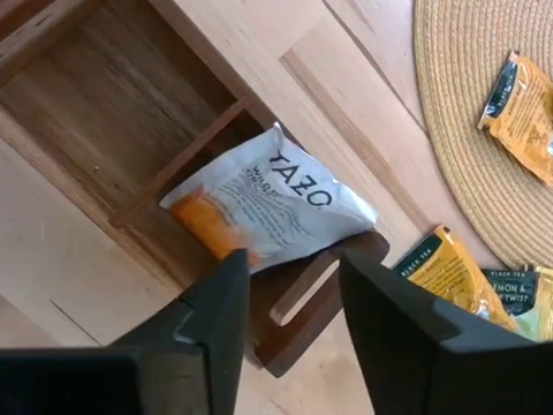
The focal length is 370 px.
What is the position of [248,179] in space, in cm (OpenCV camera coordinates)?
(-1.2, -1.2, 15.6)

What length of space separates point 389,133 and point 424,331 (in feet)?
0.579

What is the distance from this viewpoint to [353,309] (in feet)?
0.311

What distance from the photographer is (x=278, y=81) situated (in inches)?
7.90

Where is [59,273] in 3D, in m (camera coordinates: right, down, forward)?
(-0.101, 0.031, 0.172)

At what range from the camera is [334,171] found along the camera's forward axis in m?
0.213

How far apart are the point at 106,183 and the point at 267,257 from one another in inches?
3.26

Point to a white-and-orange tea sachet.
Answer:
(269, 202)

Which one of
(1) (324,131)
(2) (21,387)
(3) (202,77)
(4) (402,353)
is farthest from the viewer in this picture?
(1) (324,131)

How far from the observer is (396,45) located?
0.222 m

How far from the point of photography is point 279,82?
20.1 centimetres

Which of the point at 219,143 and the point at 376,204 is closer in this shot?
the point at 219,143

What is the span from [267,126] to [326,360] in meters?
0.140

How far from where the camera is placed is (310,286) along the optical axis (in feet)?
0.535

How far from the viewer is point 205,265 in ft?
0.631

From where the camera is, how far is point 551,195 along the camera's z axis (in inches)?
10.26

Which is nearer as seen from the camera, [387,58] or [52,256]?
[52,256]

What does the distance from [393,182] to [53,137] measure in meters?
0.180
